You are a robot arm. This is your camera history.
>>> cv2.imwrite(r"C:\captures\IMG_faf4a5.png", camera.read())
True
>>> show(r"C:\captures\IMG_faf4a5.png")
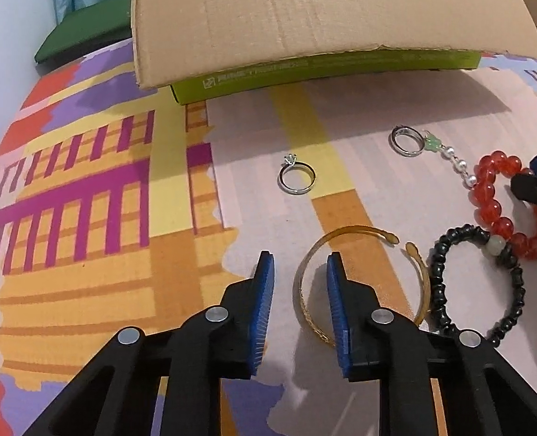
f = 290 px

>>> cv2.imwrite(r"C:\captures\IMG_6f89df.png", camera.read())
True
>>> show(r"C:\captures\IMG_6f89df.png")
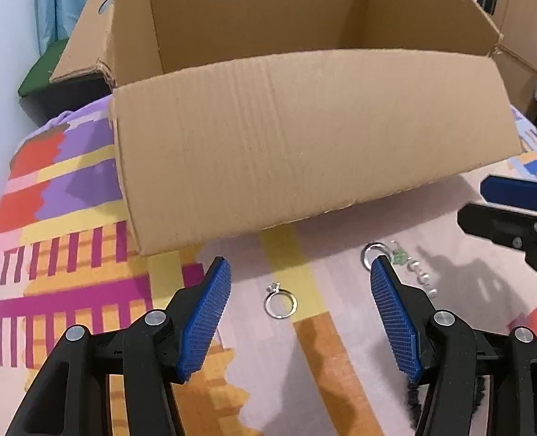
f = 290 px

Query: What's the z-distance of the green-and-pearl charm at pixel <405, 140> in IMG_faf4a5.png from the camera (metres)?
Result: I'd estimate 0.169 metres.
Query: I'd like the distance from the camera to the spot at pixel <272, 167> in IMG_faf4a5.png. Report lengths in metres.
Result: About 0.164 metres from the camera.
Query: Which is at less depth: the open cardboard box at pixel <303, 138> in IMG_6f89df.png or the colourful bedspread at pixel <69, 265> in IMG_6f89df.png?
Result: The open cardboard box, it seems.
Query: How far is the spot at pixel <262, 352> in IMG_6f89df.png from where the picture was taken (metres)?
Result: I'd say 0.168 metres.
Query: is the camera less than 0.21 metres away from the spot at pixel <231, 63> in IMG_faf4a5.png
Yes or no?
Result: yes
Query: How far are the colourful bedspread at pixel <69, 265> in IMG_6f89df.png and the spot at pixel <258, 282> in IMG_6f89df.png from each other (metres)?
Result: My estimate is 0.165 metres.
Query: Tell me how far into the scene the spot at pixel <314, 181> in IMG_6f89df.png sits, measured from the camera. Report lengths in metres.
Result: I'd say 0.148 metres.
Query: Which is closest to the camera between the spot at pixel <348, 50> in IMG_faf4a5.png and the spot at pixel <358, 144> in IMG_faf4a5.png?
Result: the spot at pixel <348, 50> in IMG_faf4a5.png
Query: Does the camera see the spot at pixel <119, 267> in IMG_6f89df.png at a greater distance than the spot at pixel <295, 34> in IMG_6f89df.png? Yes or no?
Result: no
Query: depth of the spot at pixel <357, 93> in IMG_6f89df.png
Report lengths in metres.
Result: Roughly 0.150 metres.
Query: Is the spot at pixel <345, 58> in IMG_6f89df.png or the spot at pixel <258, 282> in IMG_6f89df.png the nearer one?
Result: The spot at pixel <345, 58> in IMG_6f89df.png is nearer.
